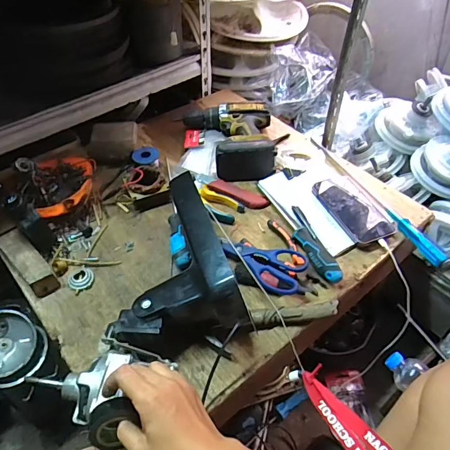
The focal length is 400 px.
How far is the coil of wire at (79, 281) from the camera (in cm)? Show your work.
Edges: (68, 286), (94, 274)
Actual size ≈ 4.5 cm
Size in pixels = √((94 − 68)² + (286 − 274)²) = 29 px
Depth = focal length × actual size / size in pixels = 400 × 4.5 / 29 = 62.1 cm
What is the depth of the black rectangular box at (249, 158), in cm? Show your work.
Edges: (215, 160), (274, 160)
Actual size ≈ 11.5 cm
Size in pixels = 274 − 215 = 59 px
Depth = focal length × actual size / size in pixels = 400 × 11.5 / 59 = 78.0 cm
